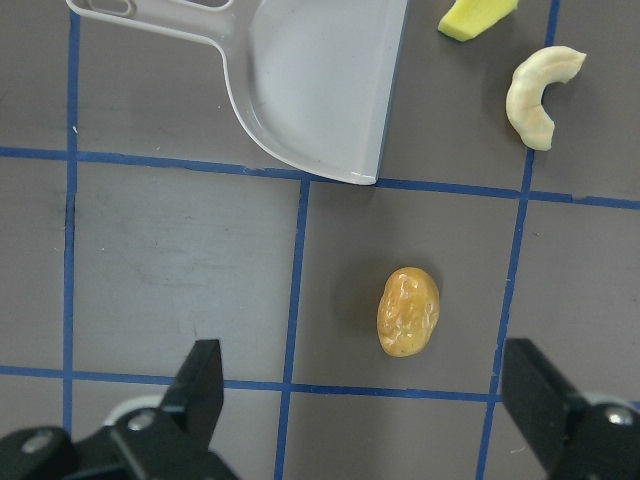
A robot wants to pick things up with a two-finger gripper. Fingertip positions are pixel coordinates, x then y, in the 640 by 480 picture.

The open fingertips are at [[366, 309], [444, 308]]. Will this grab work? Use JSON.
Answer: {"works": true}

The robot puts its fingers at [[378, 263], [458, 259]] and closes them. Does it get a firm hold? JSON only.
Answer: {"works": false, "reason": "slips"}

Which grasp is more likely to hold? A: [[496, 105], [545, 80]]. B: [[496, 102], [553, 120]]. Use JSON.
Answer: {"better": "B", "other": "finger_hits_object"}

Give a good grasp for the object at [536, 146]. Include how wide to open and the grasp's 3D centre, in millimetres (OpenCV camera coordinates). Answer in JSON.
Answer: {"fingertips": [[495, 84], [545, 101]], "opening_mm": 56, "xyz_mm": [200, -151, 485]}

